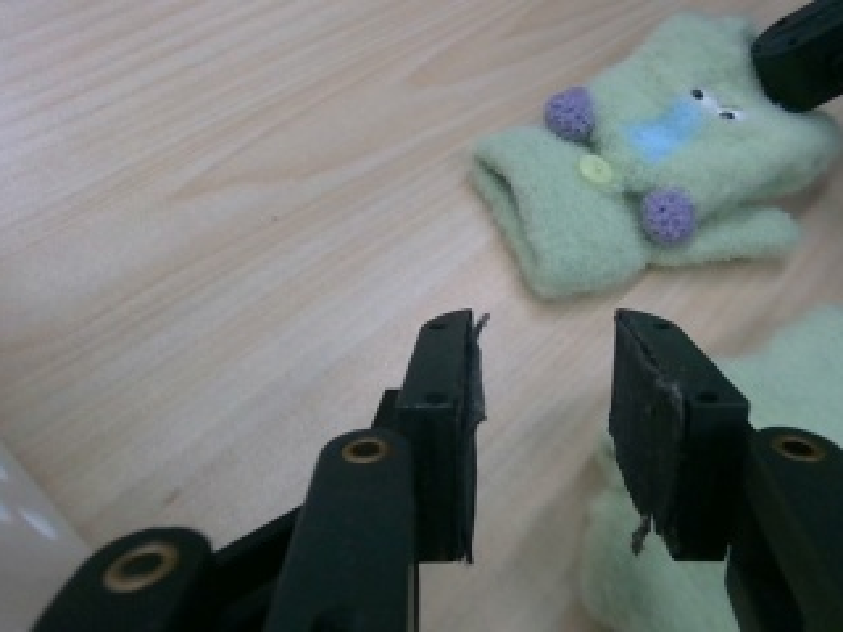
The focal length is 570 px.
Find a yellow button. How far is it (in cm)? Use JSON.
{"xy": [596, 169], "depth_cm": 16.6}
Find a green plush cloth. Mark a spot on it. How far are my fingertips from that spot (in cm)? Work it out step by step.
Where the fingertips would meet: at (552, 348), depth: about 11.2 cm
Green plush cloth: at (675, 130), depth: about 17.1 cm
Ahead = object depth - fingertip depth = 17.1 - 11.2 = 5.9 cm
Right of the fingertips: about 4.3 cm
Down from the fingertips: about -6.2 cm
Distance = sqrt(ahead^2 + right^2 + down^2) = sqrt(5.9^2 + 4.3^2 + (-6.2)^2) = 9.6 cm
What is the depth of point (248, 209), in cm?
16.2
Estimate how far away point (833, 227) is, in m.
0.200
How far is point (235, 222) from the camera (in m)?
0.159
